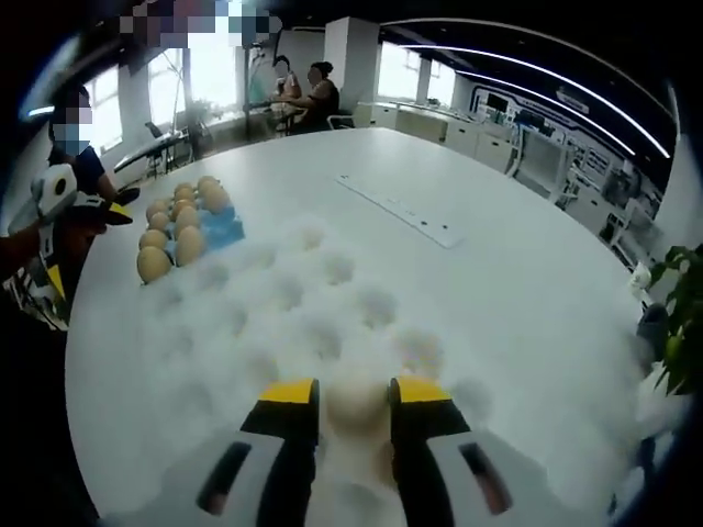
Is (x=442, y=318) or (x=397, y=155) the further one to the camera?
(x=397, y=155)

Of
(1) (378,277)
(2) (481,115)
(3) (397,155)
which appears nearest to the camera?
(1) (378,277)

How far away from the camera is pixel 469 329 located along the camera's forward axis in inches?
7.96

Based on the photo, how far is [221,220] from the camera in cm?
26.8

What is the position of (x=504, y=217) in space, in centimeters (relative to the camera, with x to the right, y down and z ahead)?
(30.4, -11.0, 38.9)

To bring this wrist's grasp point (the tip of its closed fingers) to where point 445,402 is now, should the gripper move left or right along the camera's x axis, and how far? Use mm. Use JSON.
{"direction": "right", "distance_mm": 25}

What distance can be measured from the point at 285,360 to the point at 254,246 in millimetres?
132

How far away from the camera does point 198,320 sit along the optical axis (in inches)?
6.24

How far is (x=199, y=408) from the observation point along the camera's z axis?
10.9 cm

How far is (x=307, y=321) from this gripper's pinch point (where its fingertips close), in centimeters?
6.6

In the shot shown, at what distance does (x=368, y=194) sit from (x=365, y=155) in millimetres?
257

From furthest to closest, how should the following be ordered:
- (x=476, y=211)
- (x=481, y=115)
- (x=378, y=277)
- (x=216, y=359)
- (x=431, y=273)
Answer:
(x=481, y=115)
(x=476, y=211)
(x=431, y=273)
(x=378, y=277)
(x=216, y=359)

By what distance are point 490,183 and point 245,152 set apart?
73.9cm

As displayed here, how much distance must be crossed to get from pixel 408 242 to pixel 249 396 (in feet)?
0.825

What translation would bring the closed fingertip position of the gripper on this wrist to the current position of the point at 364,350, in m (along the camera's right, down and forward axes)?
(-0.005, 0.000, 0.028)

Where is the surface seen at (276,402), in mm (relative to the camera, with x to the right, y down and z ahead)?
(-31, 51, 77)

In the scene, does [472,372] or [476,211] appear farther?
[476,211]

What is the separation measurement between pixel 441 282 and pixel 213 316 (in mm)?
230

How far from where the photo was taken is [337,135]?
76.8 centimetres

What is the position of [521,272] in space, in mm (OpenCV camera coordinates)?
(239, 1, 270)

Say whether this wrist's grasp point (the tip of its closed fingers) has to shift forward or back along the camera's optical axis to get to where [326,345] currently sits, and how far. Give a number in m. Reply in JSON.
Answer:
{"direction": "forward", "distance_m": 0.029}

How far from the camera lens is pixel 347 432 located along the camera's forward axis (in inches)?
4.39

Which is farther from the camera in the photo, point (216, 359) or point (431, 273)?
point (431, 273)

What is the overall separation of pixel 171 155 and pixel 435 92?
19.882 feet

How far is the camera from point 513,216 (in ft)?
1.315

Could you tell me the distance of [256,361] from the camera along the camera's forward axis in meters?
0.142

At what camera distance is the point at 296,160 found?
20.37 inches
